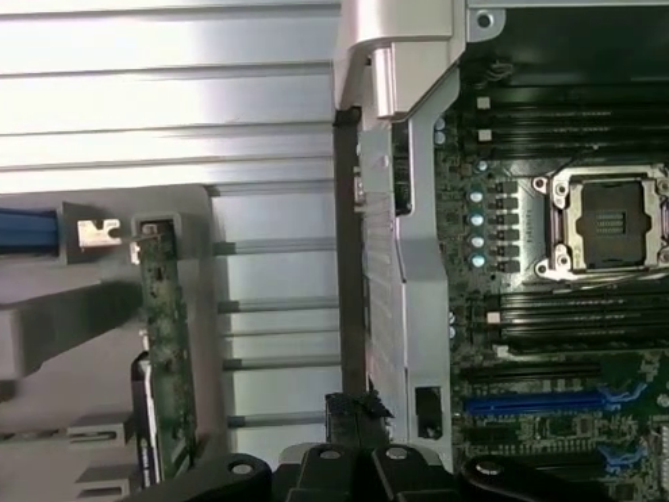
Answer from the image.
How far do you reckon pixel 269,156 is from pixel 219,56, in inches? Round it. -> approximately 3 inches
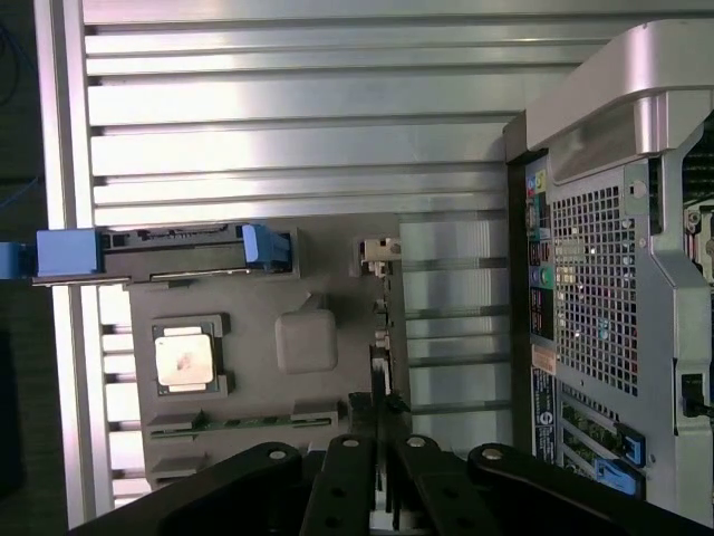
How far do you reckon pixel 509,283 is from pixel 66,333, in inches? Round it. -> approximately 14 inches
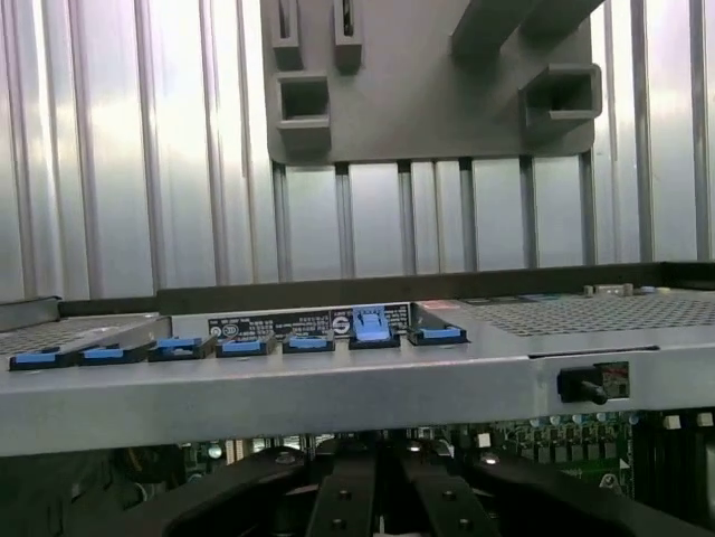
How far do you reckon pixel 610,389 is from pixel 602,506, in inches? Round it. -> approximately 2 inches
